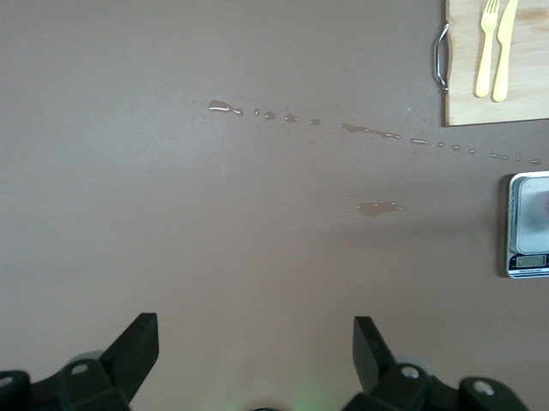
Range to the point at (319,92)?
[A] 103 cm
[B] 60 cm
B
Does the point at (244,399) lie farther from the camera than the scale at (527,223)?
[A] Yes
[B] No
A
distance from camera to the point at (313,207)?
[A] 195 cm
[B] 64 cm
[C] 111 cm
B
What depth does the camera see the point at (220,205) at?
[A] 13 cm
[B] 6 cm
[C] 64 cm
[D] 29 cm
C
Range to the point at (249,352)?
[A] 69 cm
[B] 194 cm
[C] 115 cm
A
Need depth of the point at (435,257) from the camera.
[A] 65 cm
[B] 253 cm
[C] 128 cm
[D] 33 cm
A
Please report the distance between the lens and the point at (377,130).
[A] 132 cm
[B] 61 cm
B
